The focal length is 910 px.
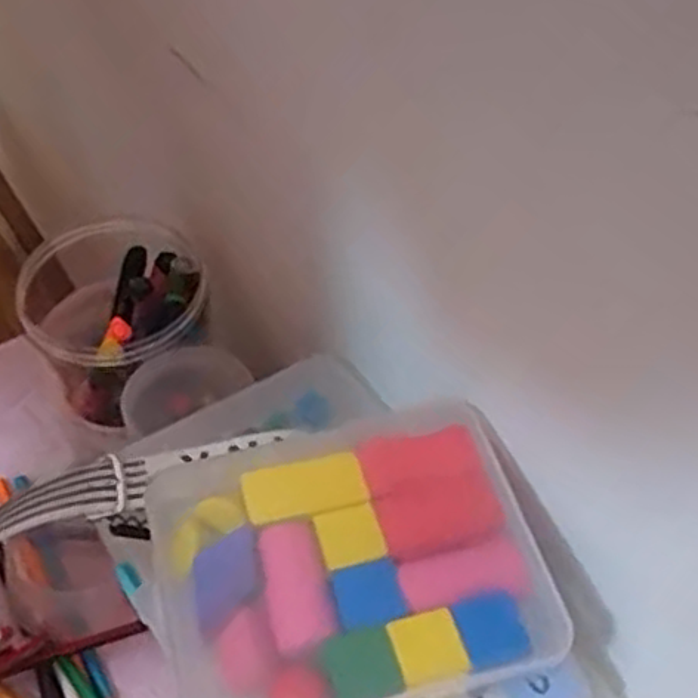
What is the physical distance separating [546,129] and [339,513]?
134 mm

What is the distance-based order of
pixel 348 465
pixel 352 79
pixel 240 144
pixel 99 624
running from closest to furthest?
pixel 348 465 < pixel 352 79 < pixel 240 144 < pixel 99 624

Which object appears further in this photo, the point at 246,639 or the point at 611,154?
the point at 246,639

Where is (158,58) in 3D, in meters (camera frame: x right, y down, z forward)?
(-0.097, -0.149, 0.469)

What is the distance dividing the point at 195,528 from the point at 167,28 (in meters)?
0.261

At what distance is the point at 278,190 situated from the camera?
41.5 cm

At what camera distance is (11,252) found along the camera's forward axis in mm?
1380

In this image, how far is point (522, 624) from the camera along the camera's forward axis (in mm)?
272

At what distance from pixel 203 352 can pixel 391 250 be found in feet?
0.451

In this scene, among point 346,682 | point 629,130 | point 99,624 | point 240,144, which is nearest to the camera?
point 629,130

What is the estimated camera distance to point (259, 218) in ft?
1.459

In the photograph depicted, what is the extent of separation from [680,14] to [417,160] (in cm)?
15.6

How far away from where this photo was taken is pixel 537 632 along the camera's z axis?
0.886ft

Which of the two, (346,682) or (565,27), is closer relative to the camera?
(565,27)

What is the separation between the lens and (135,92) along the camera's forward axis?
535 millimetres

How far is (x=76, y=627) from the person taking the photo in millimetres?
492

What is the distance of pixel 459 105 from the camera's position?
29.0 centimetres

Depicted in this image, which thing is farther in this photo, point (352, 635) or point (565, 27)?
point (352, 635)

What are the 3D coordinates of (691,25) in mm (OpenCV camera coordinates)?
(63, -59, 171)

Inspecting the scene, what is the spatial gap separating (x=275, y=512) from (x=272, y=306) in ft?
0.647

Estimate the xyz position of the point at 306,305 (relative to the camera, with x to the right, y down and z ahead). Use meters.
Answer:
(-0.020, -0.021, 0.438)

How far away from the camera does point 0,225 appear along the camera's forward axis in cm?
137.7
